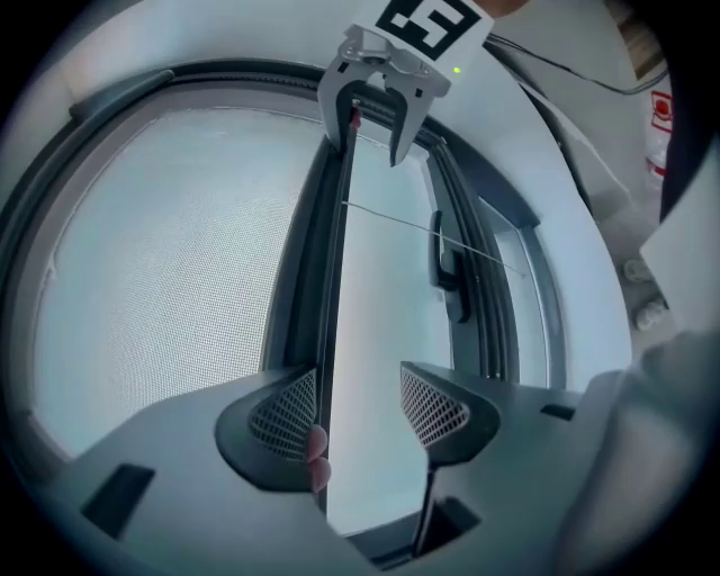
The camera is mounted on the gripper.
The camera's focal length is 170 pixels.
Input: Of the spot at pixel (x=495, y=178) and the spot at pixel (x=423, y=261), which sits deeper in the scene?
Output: spot at pixel (x=495, y=178)
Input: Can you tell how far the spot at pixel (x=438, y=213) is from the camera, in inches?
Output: 9.8
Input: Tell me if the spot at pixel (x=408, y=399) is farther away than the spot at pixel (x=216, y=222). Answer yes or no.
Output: No.
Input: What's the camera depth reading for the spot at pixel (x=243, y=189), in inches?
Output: 7.7
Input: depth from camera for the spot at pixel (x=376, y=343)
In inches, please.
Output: 8.0
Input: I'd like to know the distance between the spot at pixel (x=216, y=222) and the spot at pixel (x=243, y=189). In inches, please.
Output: 2.5
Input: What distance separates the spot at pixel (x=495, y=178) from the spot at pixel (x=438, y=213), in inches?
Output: 19.0
